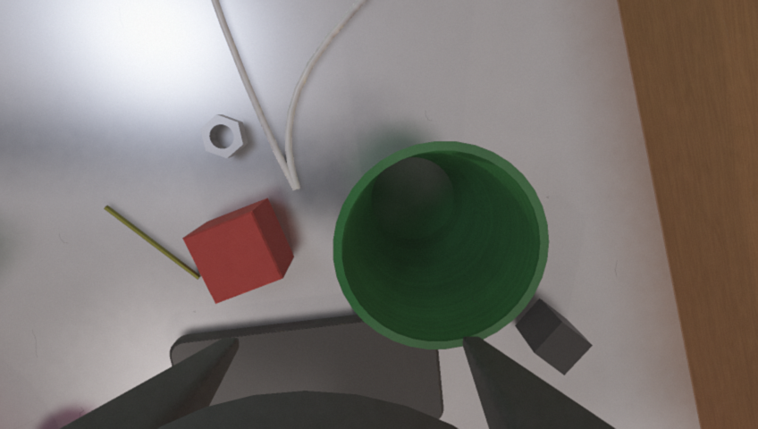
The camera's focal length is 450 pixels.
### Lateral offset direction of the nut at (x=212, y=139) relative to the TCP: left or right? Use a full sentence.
The lateral correction needed for the nut at (x=212, y=139) is to the left.

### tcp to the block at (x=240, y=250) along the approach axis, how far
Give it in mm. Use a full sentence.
The along-axis distance from the fingertips to the block at (x=240, y=250) works out to 63 millimeters.

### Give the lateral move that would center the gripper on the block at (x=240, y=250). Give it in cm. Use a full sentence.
The lateral shift required before the jaws line up with the block at (x=240, y=250) is 5.6 centimeters left.

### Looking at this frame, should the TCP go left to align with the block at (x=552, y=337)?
no

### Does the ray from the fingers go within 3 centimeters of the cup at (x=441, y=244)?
no

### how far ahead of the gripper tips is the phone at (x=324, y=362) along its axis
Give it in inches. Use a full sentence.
The phone at (x=324, y=362) lies ahead of the gripper tips, along the gripper axis, by 3.6 inches.

